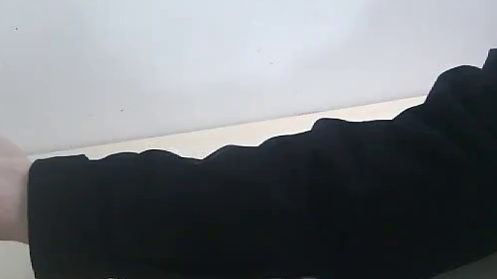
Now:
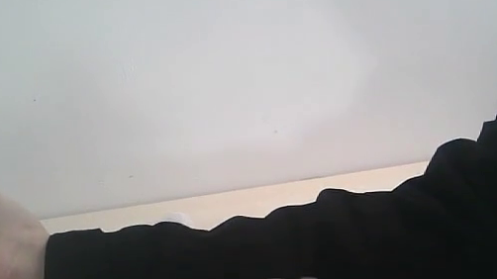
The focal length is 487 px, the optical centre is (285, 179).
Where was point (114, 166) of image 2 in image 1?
[103, 98]
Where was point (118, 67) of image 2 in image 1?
out of view
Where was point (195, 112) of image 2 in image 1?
[186, 40]
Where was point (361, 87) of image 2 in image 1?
[361, 15]
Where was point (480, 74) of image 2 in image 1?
[486, 1]
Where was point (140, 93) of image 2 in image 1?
[127, 19]
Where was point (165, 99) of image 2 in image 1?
[154, 26]
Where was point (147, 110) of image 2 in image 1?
[135, 38]
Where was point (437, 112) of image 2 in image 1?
[439, 42]
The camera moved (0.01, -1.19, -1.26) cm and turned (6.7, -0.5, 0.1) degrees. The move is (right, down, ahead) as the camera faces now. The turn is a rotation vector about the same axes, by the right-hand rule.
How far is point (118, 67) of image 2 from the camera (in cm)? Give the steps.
Same point in image 1: out of view, so can't triangulate
Depth by eye ≈ 60.3 cm
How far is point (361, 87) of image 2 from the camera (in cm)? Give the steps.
Same point in image 1: (361, 15)
Lens distortion: small
Without the rotation = (361, 15) rotated by (-6.7, 0.5, -0.1) degrees = (363, 76)
Parallax in y = 76 - 87 = -11 px
Pixels from centre = 76 - 179 = -103 px
Depth = (focal length * move down - pixels from centre * move ahead) / parallax = (487 * (-1.19) - (-103) * (-1.26)) / (-11) = (-579.53 - 129.78) / (-11) = -709.31 / (-11) = 64.5 cm
